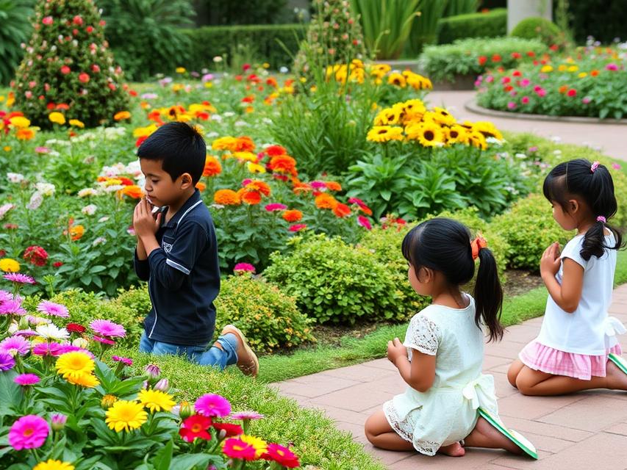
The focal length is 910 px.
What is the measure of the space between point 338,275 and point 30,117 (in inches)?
233

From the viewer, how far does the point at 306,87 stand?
32.6 ft

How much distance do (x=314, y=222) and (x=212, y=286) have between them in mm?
2244

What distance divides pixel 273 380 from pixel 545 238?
267cm

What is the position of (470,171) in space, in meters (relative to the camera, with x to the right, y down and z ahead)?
(1.22, -0.49, 7.09)

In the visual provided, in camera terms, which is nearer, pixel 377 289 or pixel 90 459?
pixel 90 459

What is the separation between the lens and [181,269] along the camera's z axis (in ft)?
11.4

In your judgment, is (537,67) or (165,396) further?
(537,67)

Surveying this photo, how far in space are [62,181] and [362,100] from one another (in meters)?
2.53

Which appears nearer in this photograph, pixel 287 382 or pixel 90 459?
pixel 90 459

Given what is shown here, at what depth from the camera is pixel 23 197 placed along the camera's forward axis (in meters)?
5.50

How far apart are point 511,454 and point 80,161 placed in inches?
180

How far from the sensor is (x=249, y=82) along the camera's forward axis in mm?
11853

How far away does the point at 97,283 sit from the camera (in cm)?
498

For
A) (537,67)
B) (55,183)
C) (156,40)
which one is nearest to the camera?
(55,183)

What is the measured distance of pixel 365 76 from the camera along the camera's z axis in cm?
809

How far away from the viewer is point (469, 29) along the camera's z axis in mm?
24427

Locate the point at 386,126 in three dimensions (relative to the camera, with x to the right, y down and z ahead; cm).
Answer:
(55, -82, 692)

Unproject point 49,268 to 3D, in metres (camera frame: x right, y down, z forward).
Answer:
(-1.48, 0.19, 5.07)

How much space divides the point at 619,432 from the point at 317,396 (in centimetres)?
123

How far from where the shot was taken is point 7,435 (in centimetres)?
216

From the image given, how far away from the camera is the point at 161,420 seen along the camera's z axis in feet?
7.87

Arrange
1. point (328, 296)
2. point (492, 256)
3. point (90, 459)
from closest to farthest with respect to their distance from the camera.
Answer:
1. point (90, 459)
2. point (492, 256)
3. point (328, 296)
